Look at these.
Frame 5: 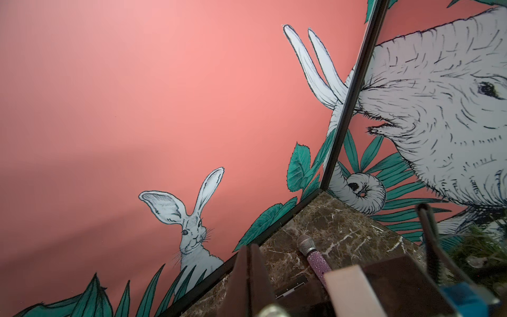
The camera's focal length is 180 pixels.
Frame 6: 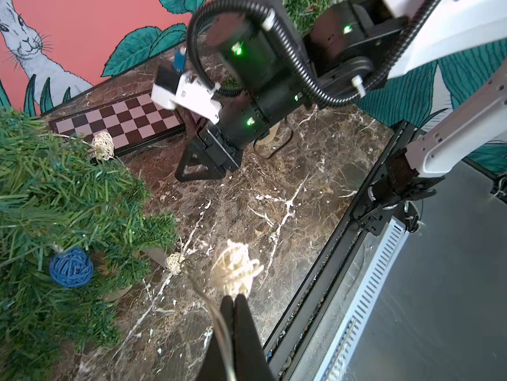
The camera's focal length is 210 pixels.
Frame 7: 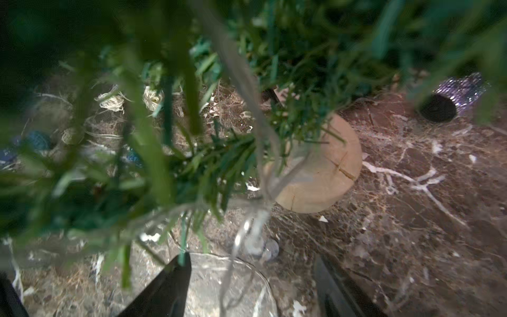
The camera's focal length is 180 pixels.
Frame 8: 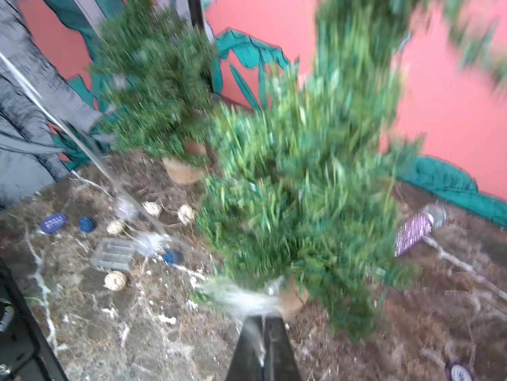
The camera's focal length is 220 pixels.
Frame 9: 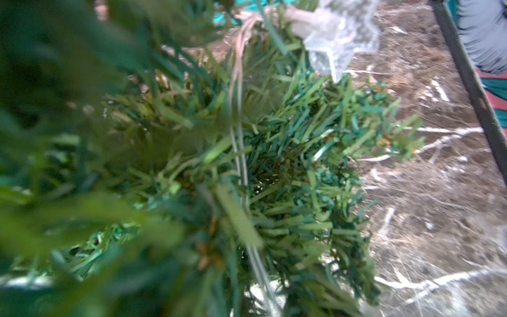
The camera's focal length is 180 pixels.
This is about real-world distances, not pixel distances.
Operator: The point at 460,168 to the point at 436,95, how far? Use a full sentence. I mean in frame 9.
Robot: The real-world distance between the point at 460,168 and the point at 436,95 is approximately 0.117 meters.
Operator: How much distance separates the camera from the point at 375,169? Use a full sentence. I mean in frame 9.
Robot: The distance from the camera to the point at 375,169 is 0.277 meters.
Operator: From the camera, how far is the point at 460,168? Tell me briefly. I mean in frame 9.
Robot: The camera depth at the point at 460,168 is 0.255 meters.
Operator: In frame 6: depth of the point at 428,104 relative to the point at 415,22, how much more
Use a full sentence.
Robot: From the camera, the point at 428,104 is more distant than the point at 415,22 by 0.472 meters.
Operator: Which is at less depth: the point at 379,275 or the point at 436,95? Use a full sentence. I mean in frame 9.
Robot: When the point at 379,275 and the point at 436,95 are compared by distance to the camera, the closer is the point at 379,275.
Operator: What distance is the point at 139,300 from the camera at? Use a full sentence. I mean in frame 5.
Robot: The distance between the lens and the point at 139,300 is 0.348 meters.
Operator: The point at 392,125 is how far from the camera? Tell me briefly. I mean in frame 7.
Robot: The point at 392,125 sits 0.212 meters from the camera.
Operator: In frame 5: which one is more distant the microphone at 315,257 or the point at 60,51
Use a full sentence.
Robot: Between the microphone at 315,257 and the point at 60,51, the greater distance from the camera belongs to the microphone at 315,257.
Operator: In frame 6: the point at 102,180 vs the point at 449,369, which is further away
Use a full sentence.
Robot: Of the point at 102,180 and the point at 449,369, the camera is farther from the point at 449,369.
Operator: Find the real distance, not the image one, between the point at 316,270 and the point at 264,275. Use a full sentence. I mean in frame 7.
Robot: The point at 264,275 lies at a distance from the point at 316,270 of about 0.116 meters.
